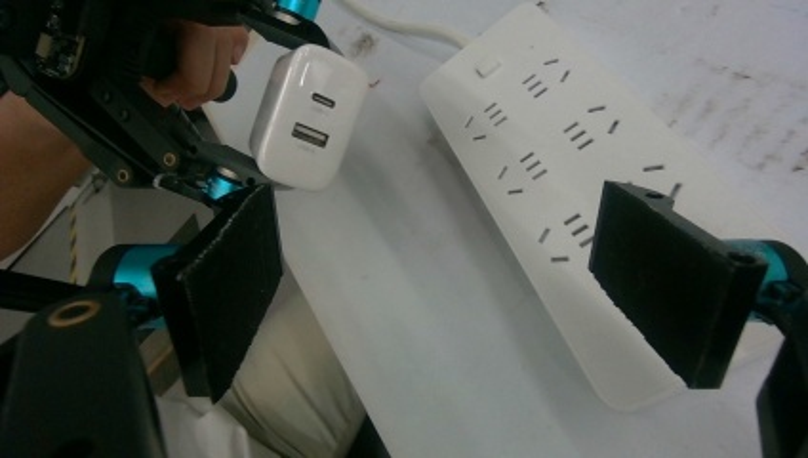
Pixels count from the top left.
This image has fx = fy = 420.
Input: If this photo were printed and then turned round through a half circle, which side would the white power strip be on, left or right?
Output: left
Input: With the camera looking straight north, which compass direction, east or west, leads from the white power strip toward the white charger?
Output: west
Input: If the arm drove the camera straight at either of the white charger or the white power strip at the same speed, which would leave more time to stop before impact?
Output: the white power strip
